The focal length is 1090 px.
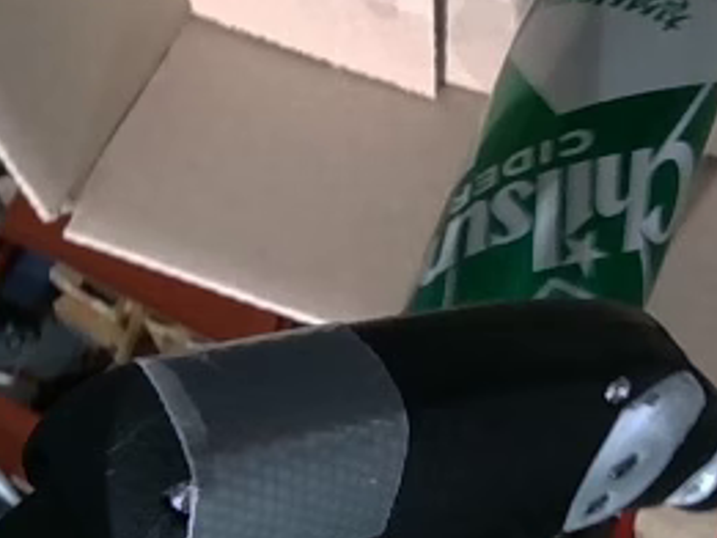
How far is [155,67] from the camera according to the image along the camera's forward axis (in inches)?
13.95

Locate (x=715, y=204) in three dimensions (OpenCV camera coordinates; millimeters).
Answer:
(102, -18, 321)

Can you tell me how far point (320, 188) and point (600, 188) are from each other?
13.2 centimetres

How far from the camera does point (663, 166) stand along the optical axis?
221 millimetres

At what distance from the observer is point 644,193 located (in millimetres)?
218

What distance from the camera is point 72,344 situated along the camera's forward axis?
170.0 cm

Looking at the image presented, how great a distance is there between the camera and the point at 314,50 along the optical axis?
0.352 meters

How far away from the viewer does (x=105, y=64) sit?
12.85 inches

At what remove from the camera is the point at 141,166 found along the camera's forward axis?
337mm

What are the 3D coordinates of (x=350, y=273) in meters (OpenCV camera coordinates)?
(-0.003, 0.002, 0.320)

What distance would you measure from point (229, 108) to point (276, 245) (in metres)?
0.052

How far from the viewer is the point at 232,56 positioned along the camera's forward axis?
358mm

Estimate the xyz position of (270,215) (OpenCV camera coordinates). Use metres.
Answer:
(-0.027, -0.016, 0.329)

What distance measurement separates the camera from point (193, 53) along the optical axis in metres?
0.357
